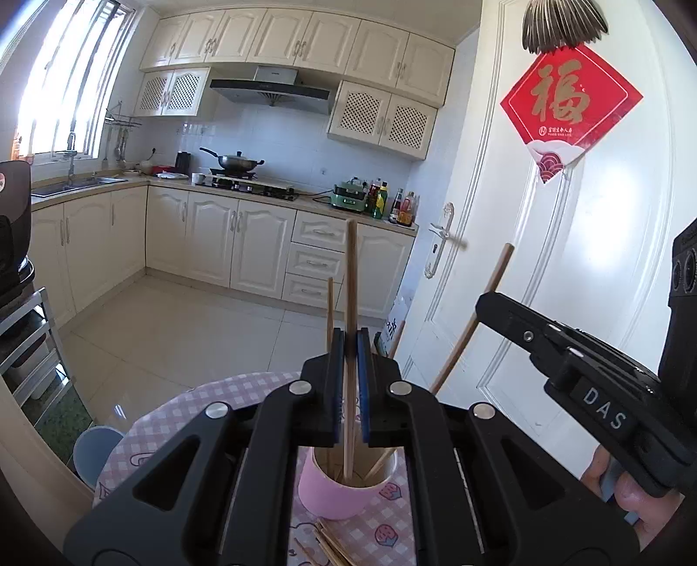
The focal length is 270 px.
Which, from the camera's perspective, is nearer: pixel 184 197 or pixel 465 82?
pixel 465 82

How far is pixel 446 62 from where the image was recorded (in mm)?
1516

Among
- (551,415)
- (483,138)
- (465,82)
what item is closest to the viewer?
(551,415)

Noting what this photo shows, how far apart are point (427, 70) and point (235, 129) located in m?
1.630

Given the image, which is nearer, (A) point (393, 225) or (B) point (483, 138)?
(B) point (483, 138)

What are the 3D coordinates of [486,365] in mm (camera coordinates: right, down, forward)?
(316, 225, 540)

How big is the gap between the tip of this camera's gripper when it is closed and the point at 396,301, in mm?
1315

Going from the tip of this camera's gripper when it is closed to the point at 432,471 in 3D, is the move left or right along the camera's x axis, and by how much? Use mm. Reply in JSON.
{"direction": "right", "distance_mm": 19}

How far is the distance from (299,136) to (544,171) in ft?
6.511

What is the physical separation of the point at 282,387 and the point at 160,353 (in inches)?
58.84

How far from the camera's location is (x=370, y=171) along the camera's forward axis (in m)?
2.146

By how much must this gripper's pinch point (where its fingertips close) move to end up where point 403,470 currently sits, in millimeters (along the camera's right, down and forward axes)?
(70, 233, 147)

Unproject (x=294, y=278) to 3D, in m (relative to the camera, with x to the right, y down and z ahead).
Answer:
(-0.395, 0.070, 1.862)

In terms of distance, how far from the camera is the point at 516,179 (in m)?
0.531

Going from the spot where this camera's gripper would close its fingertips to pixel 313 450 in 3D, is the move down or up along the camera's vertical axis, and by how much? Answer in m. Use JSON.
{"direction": "down", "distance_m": 0.122}

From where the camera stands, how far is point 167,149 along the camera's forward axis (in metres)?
1.905

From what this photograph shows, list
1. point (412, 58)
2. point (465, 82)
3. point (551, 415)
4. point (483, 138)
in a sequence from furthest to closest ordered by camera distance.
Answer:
point (412, 58) > point (465, 82) > point (483, 138) > point (551, 415)

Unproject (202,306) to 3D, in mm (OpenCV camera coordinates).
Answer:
(-1019, 263, 1638)

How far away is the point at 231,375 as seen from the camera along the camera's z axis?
1.182 m

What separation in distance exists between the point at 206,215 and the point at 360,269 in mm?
1153

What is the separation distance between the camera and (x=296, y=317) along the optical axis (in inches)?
73.89

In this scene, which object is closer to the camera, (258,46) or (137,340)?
(137,340)

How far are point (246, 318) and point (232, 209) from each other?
0.735m

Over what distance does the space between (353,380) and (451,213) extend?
0.750m

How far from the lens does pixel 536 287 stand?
45.3cm

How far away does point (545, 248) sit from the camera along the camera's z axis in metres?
0.438

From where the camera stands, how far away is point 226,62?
4.609 ft
